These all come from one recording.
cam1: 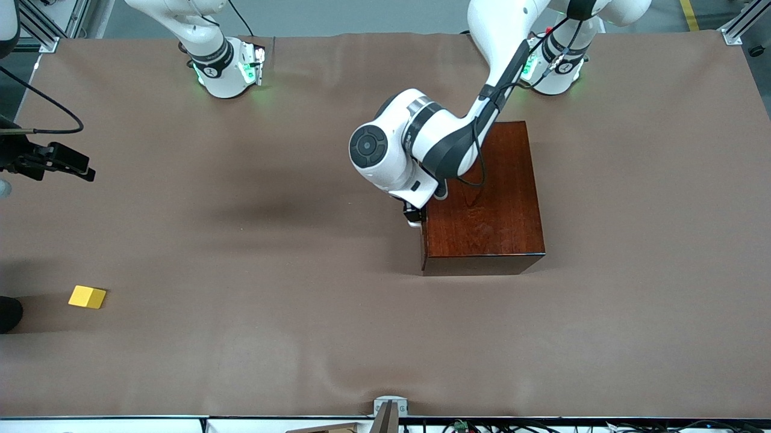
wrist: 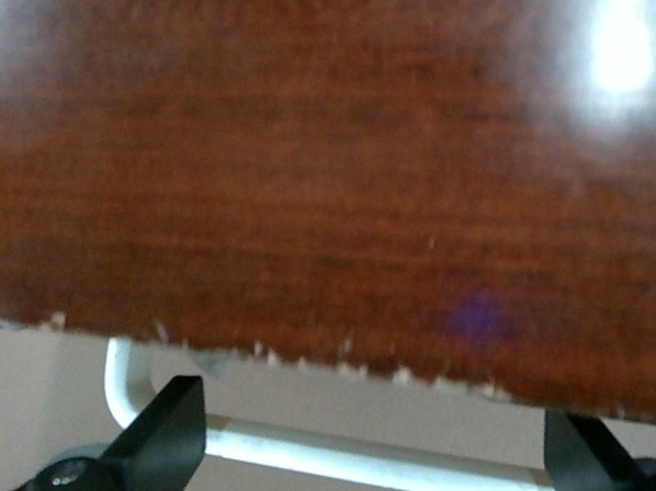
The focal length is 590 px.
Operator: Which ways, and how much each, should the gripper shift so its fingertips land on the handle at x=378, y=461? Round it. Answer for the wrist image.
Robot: The move is 0 cm to the right, 1 cm down and 1 cm back.
